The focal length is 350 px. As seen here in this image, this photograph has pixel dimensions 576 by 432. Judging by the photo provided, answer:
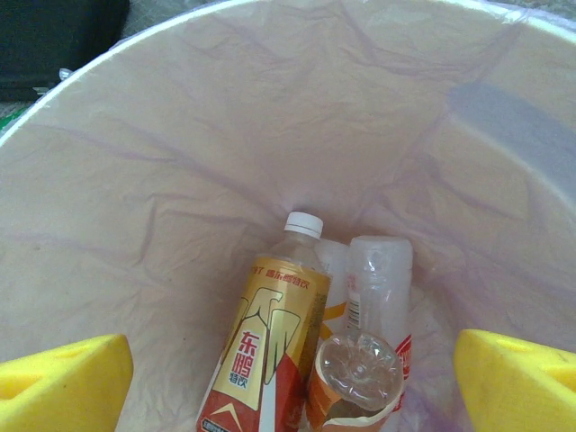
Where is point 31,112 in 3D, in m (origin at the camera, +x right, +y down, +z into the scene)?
(-0.096, -0.038, 0.129)

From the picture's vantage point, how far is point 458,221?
0.189 meters

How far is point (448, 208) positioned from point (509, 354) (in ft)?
0.402

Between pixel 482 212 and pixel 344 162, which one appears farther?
pixel 344 162

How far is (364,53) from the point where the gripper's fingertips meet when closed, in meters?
0.100

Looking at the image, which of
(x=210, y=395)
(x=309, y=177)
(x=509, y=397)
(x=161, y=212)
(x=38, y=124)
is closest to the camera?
(x=509, y=397)

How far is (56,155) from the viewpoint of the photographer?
135 mm

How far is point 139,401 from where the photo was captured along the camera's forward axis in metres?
0.224

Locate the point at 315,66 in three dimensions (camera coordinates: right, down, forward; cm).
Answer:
(1.0, -5.7, 13.3)

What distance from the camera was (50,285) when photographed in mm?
162

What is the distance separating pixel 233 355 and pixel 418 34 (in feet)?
0.740

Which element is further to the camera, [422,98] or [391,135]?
[391,135]

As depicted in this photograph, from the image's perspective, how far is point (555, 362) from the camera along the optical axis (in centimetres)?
7.1

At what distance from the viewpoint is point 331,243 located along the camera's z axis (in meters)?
0.313

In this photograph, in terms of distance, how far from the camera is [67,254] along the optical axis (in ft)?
0.532

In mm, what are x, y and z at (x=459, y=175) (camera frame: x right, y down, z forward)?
(76, -19, 157)

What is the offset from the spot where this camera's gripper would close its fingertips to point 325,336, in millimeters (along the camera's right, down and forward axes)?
(30, 68, 209)

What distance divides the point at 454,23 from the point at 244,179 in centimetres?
13.9

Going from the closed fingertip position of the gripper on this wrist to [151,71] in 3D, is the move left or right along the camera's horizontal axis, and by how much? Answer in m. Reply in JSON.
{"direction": "left", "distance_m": 0.053}

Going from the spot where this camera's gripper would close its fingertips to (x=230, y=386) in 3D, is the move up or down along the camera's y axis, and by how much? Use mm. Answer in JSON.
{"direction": "down", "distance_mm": 83}

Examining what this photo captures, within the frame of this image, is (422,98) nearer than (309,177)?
Yes

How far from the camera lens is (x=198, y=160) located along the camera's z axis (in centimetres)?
18.1

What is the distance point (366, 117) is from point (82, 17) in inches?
21.31

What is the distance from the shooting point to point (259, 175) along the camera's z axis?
217 mm

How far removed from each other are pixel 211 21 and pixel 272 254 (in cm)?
17.9

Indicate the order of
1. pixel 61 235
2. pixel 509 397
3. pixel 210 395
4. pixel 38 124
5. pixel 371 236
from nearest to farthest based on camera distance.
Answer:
pixel 509 397, pixel 38 124, pixel 61 235, pixel 210 395, pixel 371 236

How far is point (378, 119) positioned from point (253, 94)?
5.5cm
